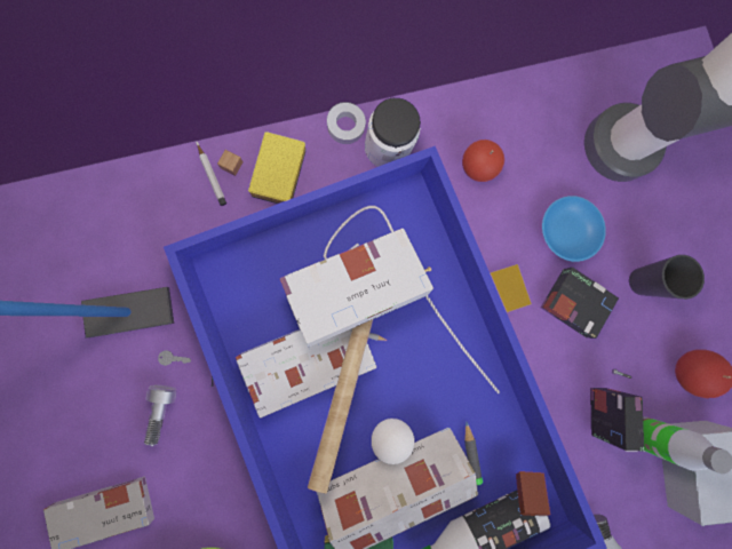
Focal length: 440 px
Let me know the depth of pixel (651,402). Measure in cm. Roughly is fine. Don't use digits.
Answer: Seventy centimetres
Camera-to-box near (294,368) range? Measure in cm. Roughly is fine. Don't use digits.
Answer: Sixty-one centimetres
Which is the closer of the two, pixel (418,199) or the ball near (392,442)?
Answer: The ball near (392,442)
